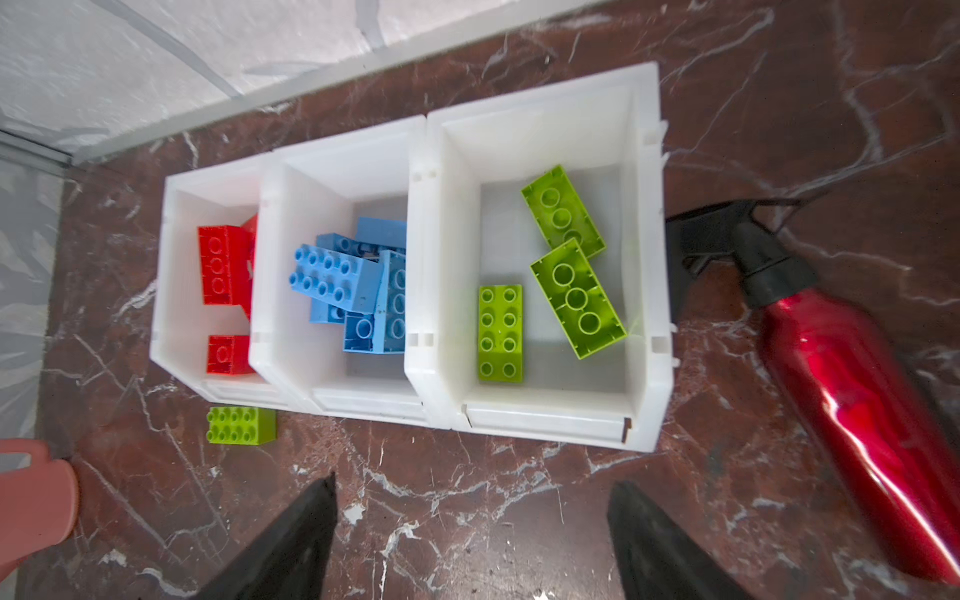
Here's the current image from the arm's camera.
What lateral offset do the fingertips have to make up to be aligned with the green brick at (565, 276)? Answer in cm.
6.4 to the right
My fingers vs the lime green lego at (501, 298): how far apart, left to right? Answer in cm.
2.7 to the right
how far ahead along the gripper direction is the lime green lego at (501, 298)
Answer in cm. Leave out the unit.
15.4
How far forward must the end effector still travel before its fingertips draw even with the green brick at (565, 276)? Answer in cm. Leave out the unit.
13.5
